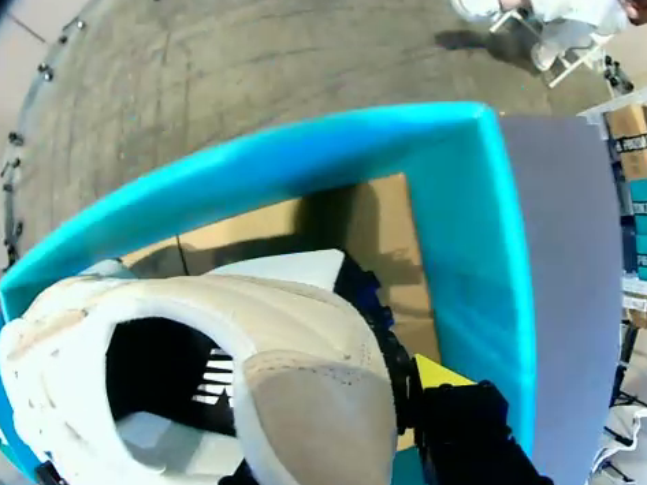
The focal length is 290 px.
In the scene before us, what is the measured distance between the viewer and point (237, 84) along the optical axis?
0.991 m

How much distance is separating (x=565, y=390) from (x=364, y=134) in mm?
420

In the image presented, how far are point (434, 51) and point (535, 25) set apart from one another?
25.03 inches

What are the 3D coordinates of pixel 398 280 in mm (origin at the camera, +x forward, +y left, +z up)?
(242, -65, -33)

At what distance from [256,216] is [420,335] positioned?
0.594 ft

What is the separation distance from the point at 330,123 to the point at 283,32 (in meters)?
1.234

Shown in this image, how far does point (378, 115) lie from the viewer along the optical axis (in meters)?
0.104

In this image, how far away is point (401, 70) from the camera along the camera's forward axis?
98.6 centimetres

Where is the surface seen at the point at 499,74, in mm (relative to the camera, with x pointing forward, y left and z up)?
(986, -766, 809)

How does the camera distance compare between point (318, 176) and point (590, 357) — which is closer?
point (318, 176)

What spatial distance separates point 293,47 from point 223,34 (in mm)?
354

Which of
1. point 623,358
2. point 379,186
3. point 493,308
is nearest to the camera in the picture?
point 493,308

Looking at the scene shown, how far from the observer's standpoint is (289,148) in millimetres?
110

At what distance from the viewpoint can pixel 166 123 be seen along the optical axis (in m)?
0.999

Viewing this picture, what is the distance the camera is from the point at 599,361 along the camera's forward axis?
0.250 m

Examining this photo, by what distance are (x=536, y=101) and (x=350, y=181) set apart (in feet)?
4.617

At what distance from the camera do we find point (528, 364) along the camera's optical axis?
0.360ft

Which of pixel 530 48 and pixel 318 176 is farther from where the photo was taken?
pixel 530 48

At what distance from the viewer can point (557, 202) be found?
244 millimetres

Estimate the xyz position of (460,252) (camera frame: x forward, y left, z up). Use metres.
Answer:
(0.161, -0.082, -0.006)

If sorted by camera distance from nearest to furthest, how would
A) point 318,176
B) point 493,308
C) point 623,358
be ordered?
point 493,308 → point 318,176 → point 623,358

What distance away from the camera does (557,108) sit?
99.3 centimetres
